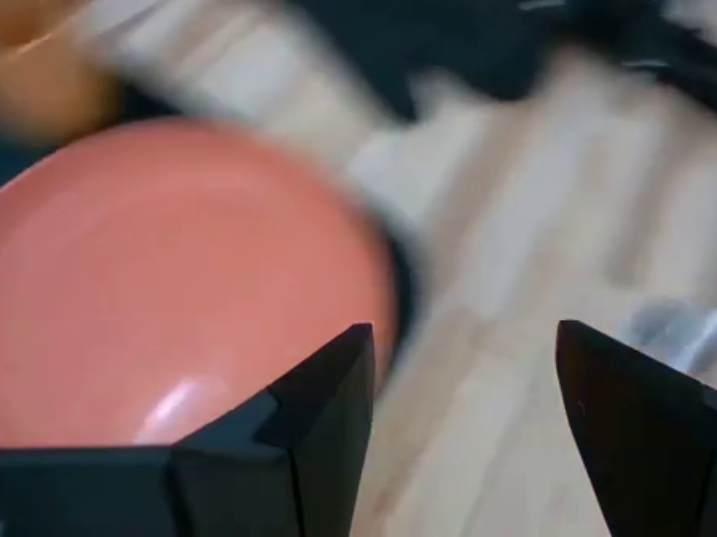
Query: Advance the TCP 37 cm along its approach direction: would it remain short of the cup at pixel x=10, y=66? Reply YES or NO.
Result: NO
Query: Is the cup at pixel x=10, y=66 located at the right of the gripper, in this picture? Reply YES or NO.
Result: NO
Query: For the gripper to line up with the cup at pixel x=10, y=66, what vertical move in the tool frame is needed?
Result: 5.7 cm up
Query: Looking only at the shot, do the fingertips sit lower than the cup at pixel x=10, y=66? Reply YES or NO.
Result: YES
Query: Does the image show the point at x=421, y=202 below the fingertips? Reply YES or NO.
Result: NO
